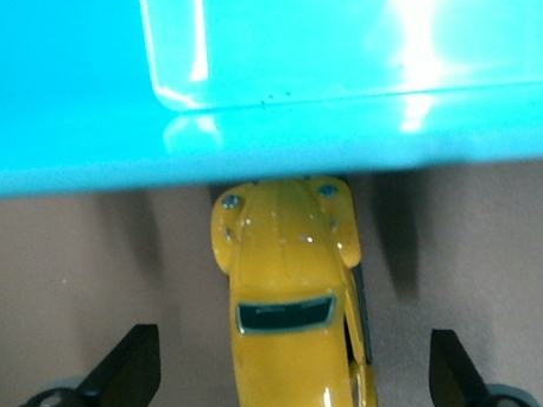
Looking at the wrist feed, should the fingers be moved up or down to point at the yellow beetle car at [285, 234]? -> Needs to go up.
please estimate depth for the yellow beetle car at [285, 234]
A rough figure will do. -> The depth is 139 mm.
